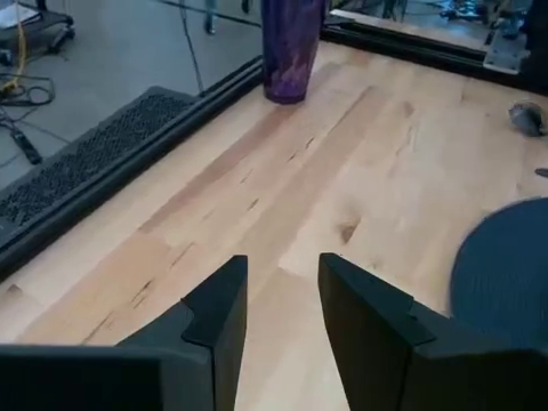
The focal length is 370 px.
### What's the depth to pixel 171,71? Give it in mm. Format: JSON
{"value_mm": 2427}

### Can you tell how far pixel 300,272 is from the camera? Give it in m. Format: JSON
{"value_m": 0.325}

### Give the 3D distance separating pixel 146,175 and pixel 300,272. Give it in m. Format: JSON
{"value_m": 0.202}

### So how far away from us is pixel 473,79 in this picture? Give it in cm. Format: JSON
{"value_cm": 62.6}

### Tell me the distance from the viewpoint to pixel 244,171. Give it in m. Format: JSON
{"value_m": 0.418}

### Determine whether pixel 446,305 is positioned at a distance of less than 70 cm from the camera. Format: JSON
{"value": true}

